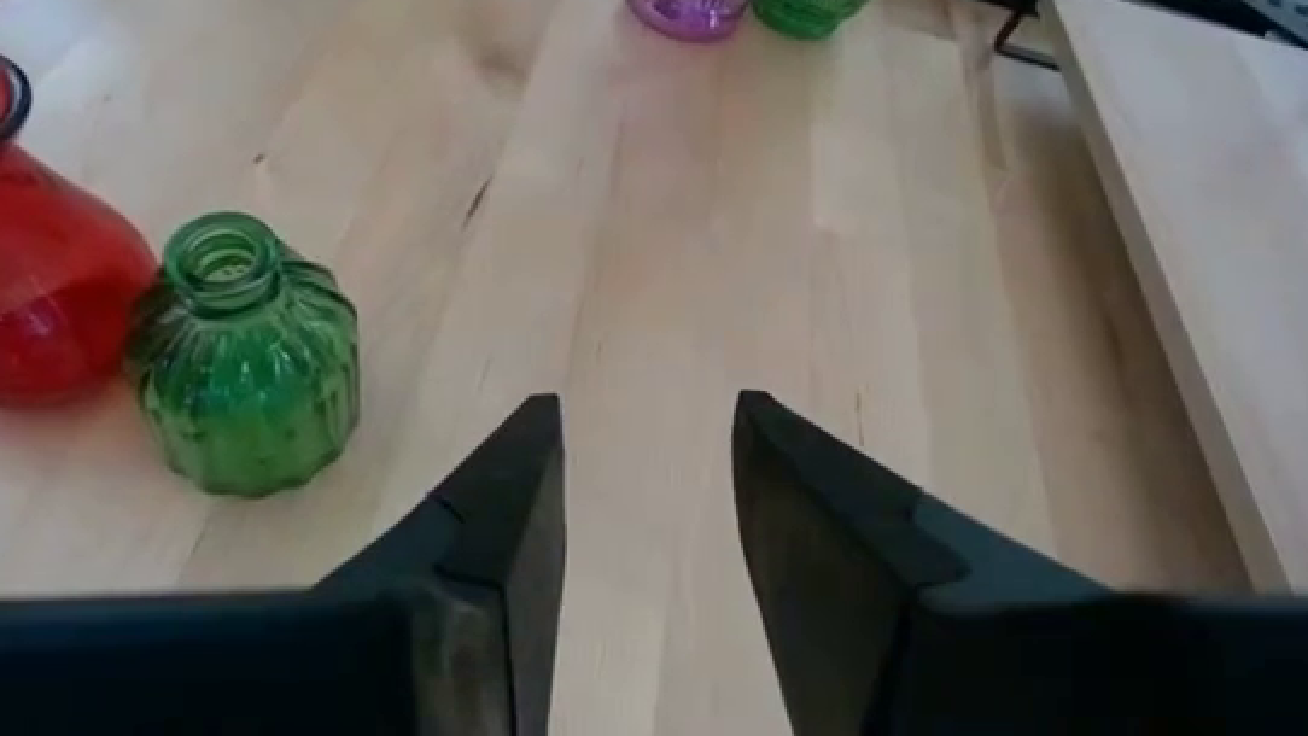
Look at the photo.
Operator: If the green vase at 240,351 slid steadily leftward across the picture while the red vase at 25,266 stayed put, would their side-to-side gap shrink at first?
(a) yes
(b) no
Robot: (a) yes
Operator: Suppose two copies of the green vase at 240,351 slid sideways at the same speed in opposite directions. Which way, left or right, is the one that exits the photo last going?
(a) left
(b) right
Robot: (b) right
